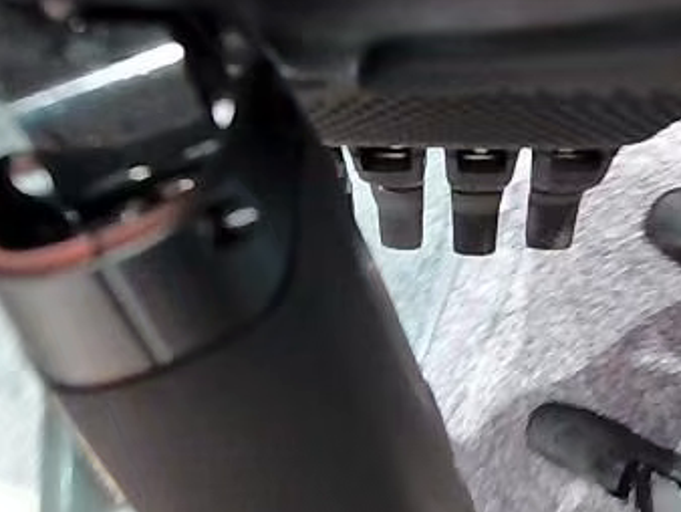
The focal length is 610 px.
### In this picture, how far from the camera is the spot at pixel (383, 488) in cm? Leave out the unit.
7.8

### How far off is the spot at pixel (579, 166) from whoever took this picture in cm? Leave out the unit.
12.7

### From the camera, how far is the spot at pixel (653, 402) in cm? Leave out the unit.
54.9

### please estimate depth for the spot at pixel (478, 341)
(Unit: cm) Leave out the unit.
62.0

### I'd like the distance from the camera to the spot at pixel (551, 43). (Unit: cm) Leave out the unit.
5.3

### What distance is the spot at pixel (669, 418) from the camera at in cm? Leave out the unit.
54.3

